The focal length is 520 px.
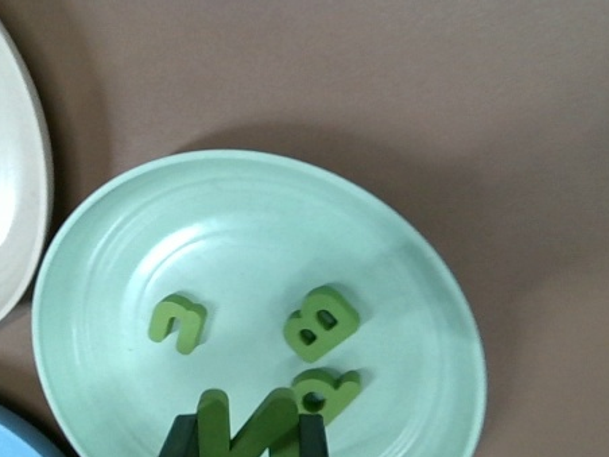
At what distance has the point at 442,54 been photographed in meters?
0.20

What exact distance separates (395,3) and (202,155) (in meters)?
0.09

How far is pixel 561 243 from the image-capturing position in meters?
0.21

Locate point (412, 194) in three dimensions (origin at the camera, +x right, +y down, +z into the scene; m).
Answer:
(0.043, -0.013, 0.212)

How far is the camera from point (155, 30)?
0.693 feet

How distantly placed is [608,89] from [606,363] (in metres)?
0.11

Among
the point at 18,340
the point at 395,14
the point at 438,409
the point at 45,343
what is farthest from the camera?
the point at 18,340

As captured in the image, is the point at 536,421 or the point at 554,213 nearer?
the point at 554,213

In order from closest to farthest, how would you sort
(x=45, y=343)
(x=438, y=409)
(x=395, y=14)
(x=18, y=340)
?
(x=395, y=14), (x=438, y=409), (x=45, y=343), (x=18, y=340)

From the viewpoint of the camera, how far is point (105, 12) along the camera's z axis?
213 millimetres

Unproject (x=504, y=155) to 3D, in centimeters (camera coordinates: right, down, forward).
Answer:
(7.6, -2.7, 20.1)

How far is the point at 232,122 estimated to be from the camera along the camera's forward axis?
21.7 cm

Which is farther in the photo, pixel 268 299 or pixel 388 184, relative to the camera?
pixel 268 299

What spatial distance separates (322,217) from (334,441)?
0.362ft

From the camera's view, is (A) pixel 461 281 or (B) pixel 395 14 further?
(A) pixel 461 281

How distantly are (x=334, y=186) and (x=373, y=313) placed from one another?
0.06 m

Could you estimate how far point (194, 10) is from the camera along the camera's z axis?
206 mm

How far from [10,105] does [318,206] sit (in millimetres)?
143

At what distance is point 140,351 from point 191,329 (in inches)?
1.46

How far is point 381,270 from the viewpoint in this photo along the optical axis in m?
0.21

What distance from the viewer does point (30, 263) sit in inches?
8.97

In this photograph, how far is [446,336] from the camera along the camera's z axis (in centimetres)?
20.6

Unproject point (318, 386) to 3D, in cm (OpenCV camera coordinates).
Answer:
(0.6, 7.0, 23.0)
